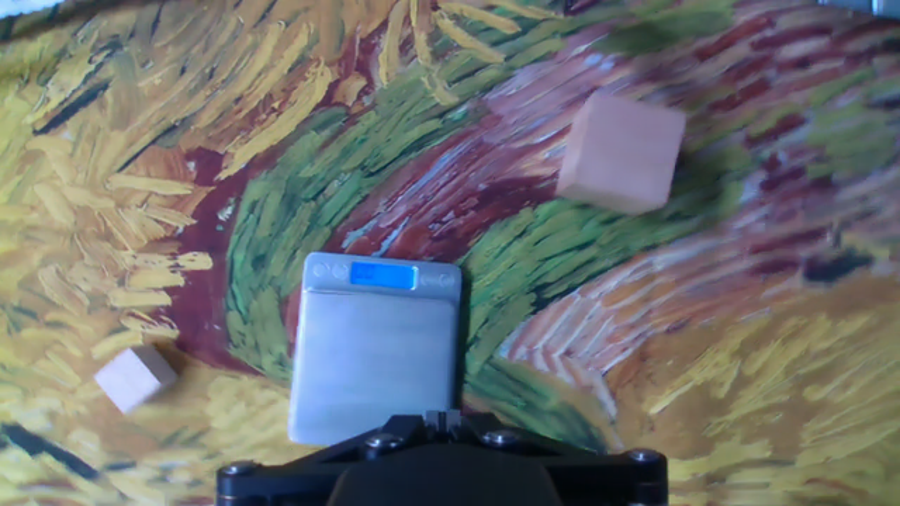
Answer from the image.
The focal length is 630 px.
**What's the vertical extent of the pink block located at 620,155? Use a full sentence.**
In this pose, the height of the pink block located at 620,155 is 2.4 in.

